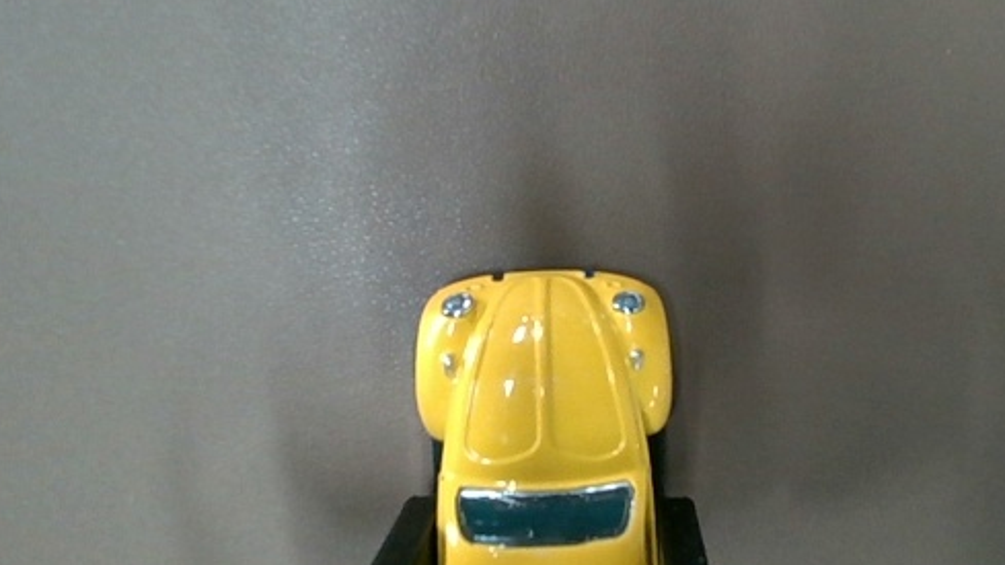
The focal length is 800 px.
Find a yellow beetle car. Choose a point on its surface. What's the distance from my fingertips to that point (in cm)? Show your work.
Where the fingertips would meet: pixel (548, 540), depth ≈ 16.4 cm
Yellow beetle car: pixel (543, 393), depth ≈ 13.2 cm
Forward = object depth − fingertip depth = 13.2 − 16.4 = -3.2 cm
Right of the fingertips ≈ 0.1 cm
Down from the fingertips ≈ -3.7 cm
Distance = √(forward² + right² + down²) = √((-3.2)² + 0.1² + (-3.7)²) = 4.9 cm
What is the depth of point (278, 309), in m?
0.156
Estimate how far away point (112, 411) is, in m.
0.157
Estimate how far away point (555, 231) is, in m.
0.158
